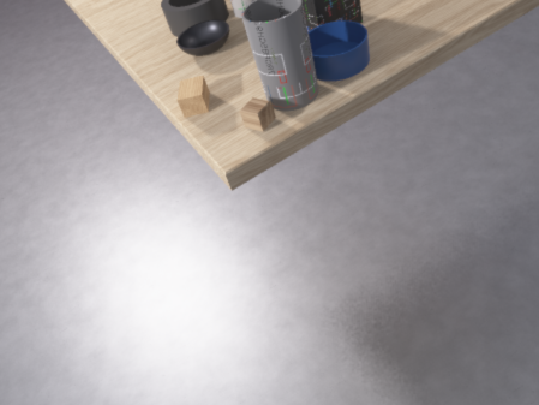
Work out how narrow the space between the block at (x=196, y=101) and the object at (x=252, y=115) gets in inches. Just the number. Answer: 2.8
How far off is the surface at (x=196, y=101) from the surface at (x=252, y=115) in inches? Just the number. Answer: 3.8
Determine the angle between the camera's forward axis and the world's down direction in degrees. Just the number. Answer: 45
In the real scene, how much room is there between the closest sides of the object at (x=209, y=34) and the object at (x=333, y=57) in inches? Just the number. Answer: 5.4
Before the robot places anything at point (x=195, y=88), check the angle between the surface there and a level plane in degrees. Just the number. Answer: 1
